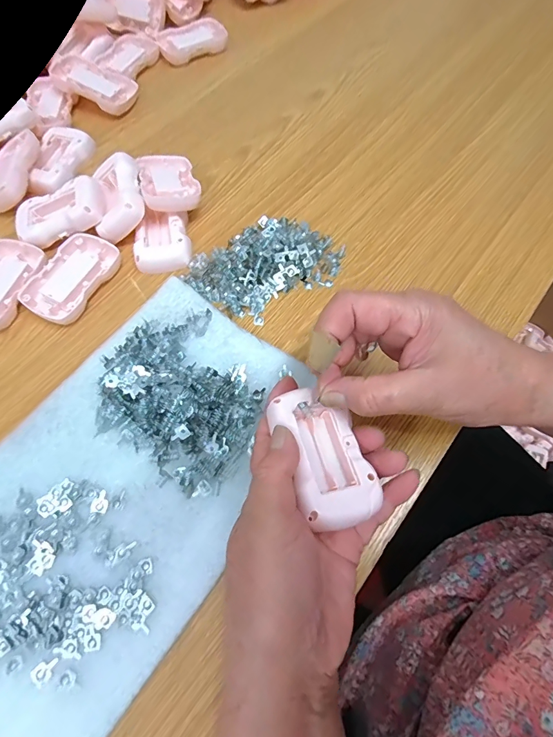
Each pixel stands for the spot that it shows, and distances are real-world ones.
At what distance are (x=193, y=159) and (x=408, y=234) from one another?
25.0cm

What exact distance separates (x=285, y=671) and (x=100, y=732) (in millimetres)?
140

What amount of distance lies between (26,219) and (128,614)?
0.351 meters

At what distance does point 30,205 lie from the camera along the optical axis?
37.1 cm

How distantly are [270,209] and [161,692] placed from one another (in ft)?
1.324

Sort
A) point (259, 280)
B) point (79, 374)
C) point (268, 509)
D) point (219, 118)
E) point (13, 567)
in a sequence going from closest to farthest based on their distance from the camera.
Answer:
point (268, 509) → point (13, 567) → point (79, 374) → point (259, 280) → point (219, 118)

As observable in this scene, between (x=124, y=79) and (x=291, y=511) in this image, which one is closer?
(x=291, y=511)

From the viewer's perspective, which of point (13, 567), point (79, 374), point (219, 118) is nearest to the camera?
point (13, 567)

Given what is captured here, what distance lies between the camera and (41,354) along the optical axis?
32.9 centimetres

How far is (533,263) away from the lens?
37.4cm

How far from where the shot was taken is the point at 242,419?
0.283 m

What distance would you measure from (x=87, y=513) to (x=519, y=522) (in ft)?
1.216

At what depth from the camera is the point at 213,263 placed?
1.170 ft

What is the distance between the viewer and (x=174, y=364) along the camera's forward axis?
302 mm

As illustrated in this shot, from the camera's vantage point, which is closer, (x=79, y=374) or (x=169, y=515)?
(x=169, y=515)

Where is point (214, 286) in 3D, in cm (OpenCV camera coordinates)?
(-5.6, -7.4, 34.8)

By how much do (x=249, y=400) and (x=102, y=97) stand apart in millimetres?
408

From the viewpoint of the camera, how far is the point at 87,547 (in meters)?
0.259

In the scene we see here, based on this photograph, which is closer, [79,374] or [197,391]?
[197,391]

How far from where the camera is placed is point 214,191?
412 mm

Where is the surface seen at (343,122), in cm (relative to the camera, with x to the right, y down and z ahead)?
(8.1, -29.4, 46.0)

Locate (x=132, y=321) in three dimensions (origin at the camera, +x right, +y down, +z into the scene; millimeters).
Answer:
(-123, -40, 328)

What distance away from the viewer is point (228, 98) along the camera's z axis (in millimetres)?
479
